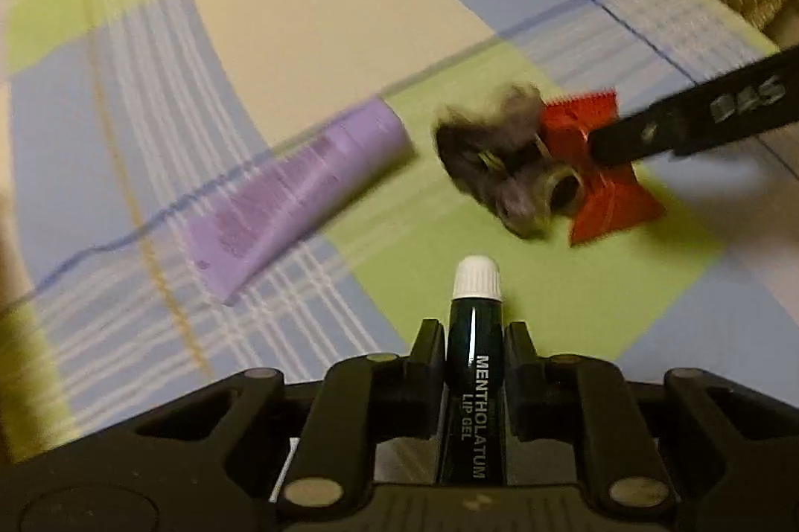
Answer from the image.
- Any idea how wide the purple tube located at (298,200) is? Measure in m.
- Roughly 0.035 m.
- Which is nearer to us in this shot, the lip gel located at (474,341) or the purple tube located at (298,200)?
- The closer one is the lip gel.
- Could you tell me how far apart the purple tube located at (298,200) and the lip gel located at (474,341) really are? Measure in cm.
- About 11.7 cm apart.
